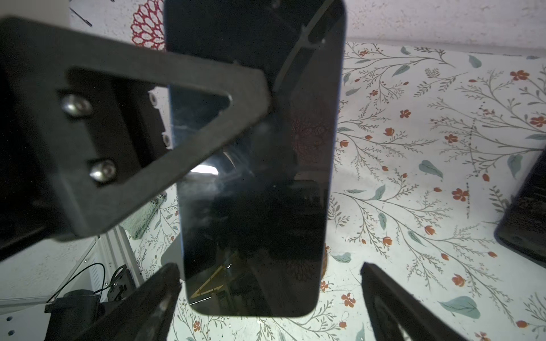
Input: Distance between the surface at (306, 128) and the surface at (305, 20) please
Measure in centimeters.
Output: About 3.8 centimeters
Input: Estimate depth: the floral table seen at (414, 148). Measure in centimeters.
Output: About 30.6 centimeters
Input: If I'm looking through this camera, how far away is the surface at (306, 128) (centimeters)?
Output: About 8.1 centimeters
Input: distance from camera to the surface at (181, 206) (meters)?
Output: About 0.088 meters
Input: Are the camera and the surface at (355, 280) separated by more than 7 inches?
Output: Yes
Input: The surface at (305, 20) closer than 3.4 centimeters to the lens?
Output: No
